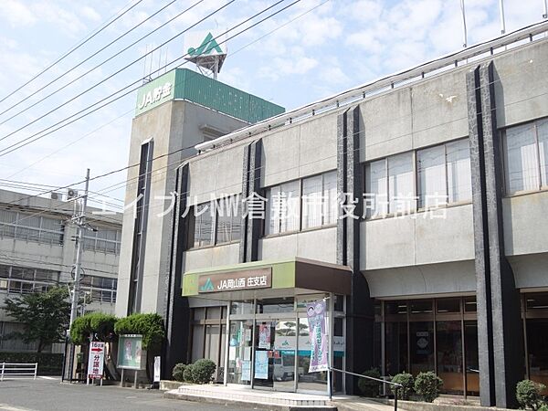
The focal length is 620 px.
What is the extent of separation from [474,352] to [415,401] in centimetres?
255

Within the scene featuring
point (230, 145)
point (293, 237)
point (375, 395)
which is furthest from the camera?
point (230, 145)

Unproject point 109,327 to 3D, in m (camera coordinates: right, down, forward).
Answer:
(-7.42, 5.49, 27.83)

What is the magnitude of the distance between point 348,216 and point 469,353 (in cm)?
557

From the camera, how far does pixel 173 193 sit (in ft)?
91.8

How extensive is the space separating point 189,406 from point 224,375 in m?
4.14

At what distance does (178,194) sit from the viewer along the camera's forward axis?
90.1 ft

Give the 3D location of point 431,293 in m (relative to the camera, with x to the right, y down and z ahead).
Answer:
(4.80, 2.68, 18.81)

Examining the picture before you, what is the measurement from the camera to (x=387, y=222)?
63.7 feet

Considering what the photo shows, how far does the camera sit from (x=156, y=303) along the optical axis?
90.4 feet

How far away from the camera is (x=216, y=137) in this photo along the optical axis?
3070cm

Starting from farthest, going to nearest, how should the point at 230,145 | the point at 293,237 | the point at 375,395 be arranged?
the point at 230,145, the point at 293,237, the point at 375,395

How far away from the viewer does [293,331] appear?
799 inches

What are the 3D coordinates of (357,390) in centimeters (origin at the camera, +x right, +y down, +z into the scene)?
(255, 564, 1884)

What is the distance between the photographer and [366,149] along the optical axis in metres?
20.4

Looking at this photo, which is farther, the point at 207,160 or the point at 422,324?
the point at 207,160

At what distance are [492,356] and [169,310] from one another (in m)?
14.5

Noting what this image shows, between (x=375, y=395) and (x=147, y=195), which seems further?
(x=147, y=195)

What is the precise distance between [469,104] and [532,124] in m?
1.79

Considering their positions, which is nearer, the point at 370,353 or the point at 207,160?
the point at 370,353

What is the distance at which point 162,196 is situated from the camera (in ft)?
94.6

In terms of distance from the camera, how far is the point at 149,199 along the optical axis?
2964 cm

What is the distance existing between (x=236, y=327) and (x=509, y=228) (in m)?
10.5
